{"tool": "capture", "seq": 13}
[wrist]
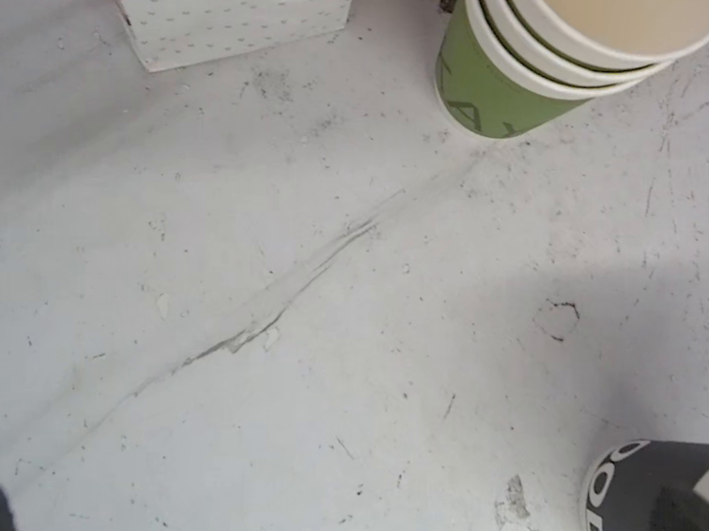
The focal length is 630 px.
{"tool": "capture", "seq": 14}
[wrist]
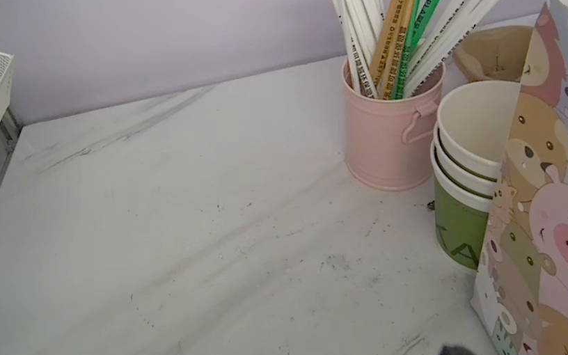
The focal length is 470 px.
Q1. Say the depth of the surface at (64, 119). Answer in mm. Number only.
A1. 670

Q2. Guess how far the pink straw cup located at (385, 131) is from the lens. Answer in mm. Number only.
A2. 468

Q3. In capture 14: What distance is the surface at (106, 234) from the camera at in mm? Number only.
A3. 523

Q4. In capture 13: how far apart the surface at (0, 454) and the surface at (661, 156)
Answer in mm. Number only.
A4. 370

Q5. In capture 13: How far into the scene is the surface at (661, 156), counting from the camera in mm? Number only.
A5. 361

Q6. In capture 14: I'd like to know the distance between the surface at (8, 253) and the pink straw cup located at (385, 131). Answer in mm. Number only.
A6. 438

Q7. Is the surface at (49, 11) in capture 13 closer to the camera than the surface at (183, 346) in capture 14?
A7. Yes.

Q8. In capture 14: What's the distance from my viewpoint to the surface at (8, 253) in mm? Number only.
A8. 519

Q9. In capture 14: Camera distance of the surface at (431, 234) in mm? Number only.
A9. 486

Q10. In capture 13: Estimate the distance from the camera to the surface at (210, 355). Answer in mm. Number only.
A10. 320

